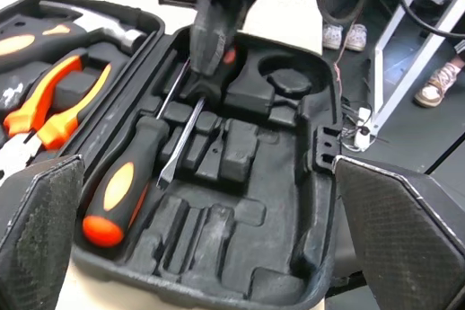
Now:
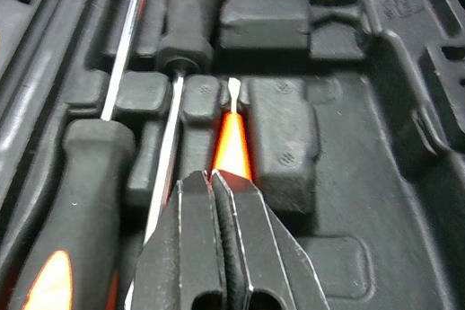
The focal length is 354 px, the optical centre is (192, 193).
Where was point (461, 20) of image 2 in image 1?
[338, 118]
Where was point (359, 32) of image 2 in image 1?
[296, 113]
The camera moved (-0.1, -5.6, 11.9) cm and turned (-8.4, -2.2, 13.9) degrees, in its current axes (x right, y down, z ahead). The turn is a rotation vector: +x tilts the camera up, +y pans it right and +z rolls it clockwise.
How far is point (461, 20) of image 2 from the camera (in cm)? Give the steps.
In image 1: (338, 118)
Lens distortion: small
With the camera's turn undone = (338, 118) rotated by (8.4, 2.2, -13.9) degrees = (332, 23)
Shift in x = 332 - 461 = -129 px
Pixels from centre = 332 - 192 = 140 px
Depth = (focal length * move right - pixels from centre * move ahead) / shift = (354 * (-0.1) - 140 * 11.9) / (-129) = (-35.4 - 1666) / (-129) = -1701.4 / (-129) = 13.2 cm
